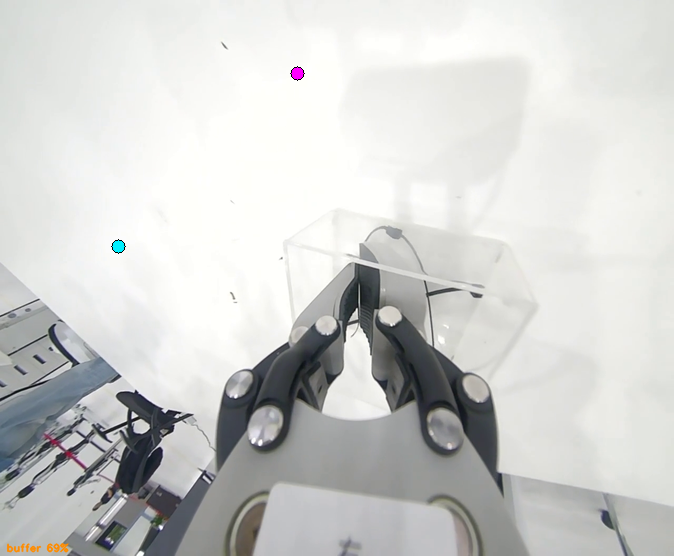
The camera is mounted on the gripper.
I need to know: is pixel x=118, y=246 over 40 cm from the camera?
no
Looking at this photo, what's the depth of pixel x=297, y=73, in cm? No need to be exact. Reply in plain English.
The distance between the camera and pixel x=297, y=73 comes out to 10 cm.
